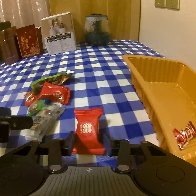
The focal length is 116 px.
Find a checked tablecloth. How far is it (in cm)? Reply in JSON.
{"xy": [105, 65], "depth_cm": 35.2}
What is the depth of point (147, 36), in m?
0.499
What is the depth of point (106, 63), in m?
0.358
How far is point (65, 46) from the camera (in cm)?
45.9
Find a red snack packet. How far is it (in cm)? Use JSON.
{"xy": [89, 132], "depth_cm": 13.5}
